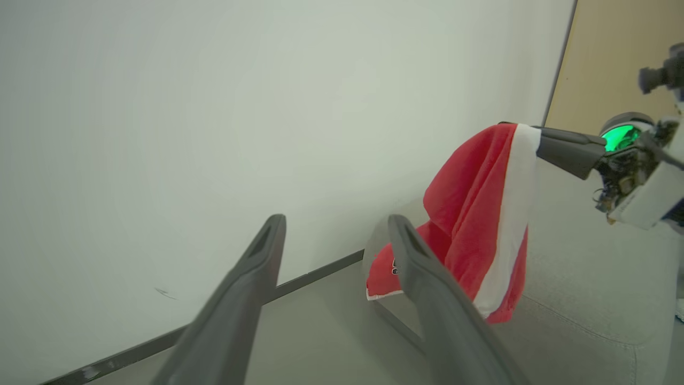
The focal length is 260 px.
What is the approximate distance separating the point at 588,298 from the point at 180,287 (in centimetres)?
82.7

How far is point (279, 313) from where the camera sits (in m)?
0.796

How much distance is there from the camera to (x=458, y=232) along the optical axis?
0.273 meters

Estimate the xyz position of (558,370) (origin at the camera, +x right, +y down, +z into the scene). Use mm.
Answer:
(328, 276, 368)

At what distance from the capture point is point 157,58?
0.486 meters

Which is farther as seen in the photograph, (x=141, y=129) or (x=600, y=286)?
(x=141, y=129)

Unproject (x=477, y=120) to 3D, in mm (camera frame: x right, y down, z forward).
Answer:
(668, -327, 1254)

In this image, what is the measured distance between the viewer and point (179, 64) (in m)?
0.511

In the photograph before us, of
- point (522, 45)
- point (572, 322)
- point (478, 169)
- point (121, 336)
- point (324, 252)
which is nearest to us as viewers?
point (478, 169)

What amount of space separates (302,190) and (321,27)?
44.0 cm

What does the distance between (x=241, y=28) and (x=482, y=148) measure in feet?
1.817

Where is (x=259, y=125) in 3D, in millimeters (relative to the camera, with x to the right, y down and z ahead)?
(-200, -152, 643)

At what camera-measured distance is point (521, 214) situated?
9.30 inches

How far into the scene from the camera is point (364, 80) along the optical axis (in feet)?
2.546

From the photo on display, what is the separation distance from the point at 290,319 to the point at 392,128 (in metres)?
0.707

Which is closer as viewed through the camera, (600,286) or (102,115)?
(600,286)

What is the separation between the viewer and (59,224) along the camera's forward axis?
1.518 ft

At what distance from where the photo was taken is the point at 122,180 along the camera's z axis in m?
0.509

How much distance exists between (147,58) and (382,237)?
0.612 metres

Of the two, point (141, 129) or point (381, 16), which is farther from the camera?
point (381, 16)

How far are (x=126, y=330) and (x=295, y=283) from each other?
45.0cm

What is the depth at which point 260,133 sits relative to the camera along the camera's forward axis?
2.135ft

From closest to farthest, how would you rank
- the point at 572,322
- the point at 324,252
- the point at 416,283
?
the point at 416,283
the point at 572,322
the point at 324,252
